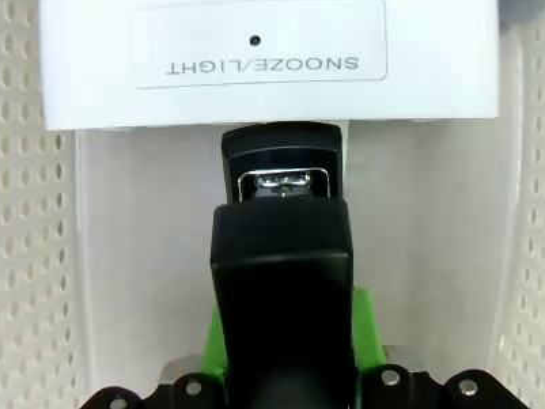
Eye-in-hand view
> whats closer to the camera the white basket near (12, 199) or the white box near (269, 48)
The white box.
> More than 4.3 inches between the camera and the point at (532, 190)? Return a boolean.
True
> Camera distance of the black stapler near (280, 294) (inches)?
Roughly 4.0 inches.
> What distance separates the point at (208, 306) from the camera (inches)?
Roughly 8.2 inches.
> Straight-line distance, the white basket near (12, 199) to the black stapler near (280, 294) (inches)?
Roughly 4.3 inches.
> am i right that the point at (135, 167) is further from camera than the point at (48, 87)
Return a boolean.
True
